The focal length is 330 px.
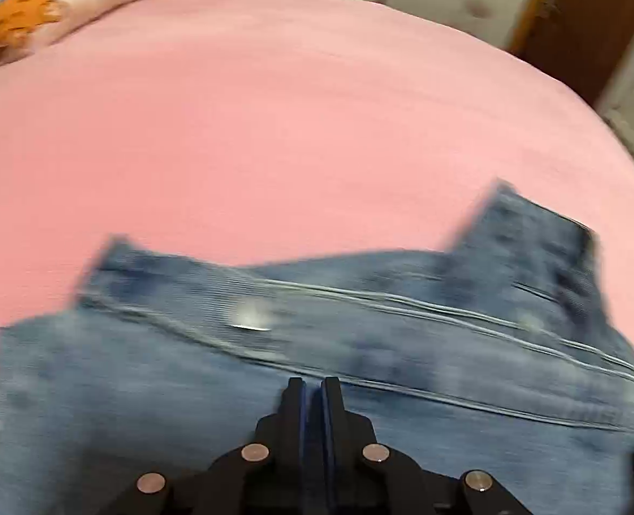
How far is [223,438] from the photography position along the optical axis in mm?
102

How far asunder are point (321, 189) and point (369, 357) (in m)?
0.098

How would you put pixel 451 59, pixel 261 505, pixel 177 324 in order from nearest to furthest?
pixel 261 505 < pixel 177 324 < pixel 451 59

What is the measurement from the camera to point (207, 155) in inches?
7.44

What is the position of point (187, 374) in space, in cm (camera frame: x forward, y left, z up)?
(11.4, 4.9, -4.3)

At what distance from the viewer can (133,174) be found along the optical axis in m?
0.171

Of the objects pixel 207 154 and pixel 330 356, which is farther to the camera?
pixel 207 154

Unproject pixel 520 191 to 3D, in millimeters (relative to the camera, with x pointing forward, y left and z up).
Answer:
(237, -169, 60)

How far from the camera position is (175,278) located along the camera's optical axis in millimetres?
133

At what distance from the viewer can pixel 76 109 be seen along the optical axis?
21.8 cm

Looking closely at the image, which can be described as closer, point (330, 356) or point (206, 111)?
point (330, 356)

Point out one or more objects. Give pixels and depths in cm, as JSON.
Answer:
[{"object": "pink bed sheet", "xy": [252, 117], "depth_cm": 22.3}]

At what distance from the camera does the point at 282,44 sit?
0.346m

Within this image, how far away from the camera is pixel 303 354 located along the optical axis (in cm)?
12.7

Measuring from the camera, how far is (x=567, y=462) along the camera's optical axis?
0.106 meters

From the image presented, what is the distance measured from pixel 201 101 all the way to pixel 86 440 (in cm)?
23.9

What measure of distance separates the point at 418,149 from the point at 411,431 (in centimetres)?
19.5

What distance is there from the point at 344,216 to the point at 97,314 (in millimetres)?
130
